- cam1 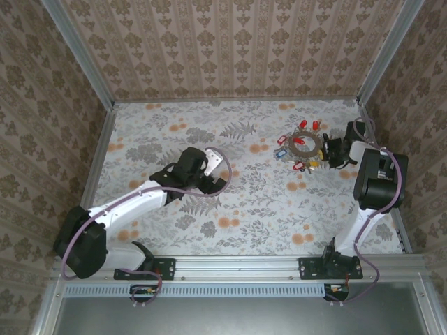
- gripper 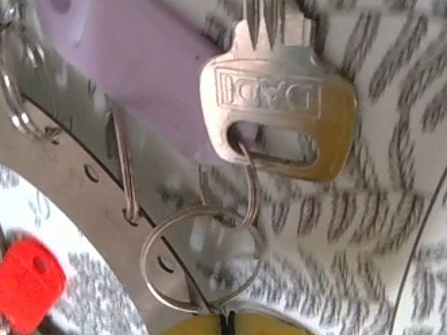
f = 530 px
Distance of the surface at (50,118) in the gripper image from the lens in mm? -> Roughly 115 millimeters.
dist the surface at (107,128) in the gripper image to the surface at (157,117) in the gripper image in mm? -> Roughly 17 millimeters.
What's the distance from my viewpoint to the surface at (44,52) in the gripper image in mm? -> Roughly 108 millimeters.
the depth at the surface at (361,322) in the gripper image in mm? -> Roughly 97 millimeters.
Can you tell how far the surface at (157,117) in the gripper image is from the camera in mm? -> Roughly 97 millimeters.
